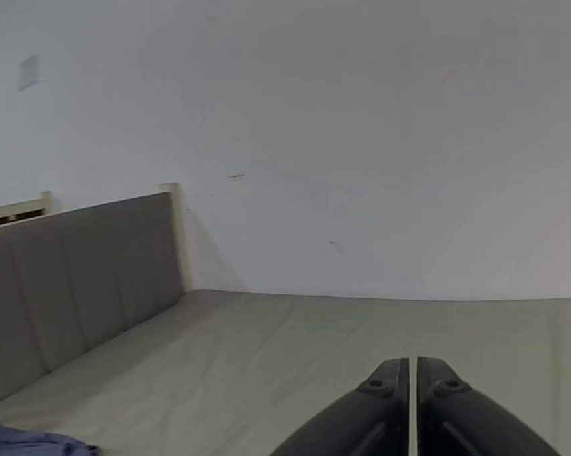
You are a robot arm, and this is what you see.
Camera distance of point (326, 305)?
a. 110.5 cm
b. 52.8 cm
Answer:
a.
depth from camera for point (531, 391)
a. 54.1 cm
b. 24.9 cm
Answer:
a.
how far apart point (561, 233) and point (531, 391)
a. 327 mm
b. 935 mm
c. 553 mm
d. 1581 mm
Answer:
c.
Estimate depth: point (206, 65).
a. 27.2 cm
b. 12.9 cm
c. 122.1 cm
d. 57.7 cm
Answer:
c.
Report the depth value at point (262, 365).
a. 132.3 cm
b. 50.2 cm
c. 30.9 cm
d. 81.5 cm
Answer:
d.
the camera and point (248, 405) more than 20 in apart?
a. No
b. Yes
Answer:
b.
